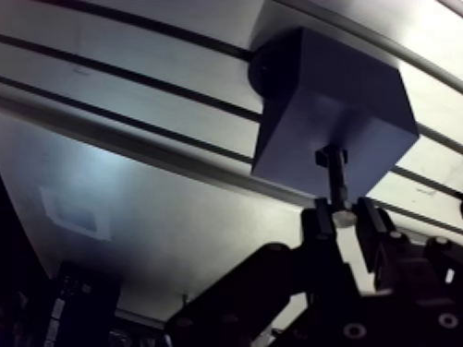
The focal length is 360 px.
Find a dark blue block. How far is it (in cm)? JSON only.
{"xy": [338, 105], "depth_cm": 17.5}
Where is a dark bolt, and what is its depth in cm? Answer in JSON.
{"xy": [335, 177], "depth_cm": 18.8}
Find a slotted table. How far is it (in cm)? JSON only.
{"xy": [149, 198], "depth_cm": 35.1}
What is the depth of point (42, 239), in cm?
46.7
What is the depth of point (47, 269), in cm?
57.5
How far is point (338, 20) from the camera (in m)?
0.211
